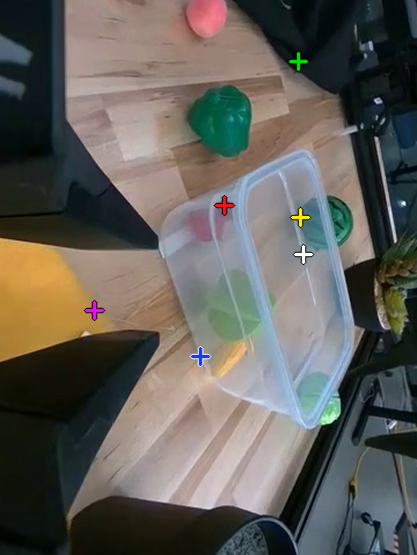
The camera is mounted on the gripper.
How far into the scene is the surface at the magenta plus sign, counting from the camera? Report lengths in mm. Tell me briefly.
Close to 203 millimeters.

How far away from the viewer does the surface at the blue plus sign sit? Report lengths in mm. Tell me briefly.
Estimated at 299 millimeters.

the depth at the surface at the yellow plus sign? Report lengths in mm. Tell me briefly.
The depth is 307 millimeters.

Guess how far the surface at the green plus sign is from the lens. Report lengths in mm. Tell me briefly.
Roughly 448 millimeters from the viewpoint.

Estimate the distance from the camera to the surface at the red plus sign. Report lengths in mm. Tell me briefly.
Close to 213 millimeters.

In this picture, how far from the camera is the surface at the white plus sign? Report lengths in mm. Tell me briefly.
It's roughly 322 millimeters from the lens.

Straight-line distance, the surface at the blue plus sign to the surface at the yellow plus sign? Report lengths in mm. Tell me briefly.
It comes to 137 millimeters.

